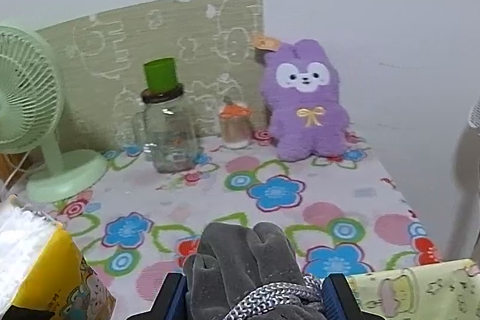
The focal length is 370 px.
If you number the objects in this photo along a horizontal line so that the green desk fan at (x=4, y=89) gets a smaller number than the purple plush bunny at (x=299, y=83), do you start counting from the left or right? left
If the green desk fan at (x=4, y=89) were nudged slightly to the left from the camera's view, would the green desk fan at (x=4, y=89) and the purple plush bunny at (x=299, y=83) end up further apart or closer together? further apart
